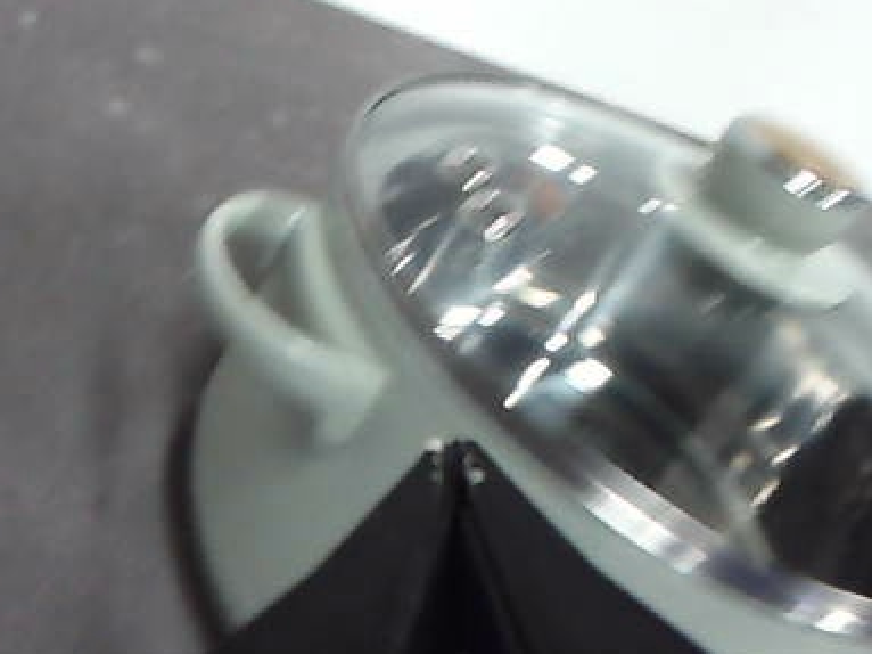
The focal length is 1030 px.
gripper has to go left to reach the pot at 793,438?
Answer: no
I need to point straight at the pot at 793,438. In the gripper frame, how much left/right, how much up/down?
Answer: right: 12.9 cm / down: 12.7 cm
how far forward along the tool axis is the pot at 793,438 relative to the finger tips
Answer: ~23.1 cm
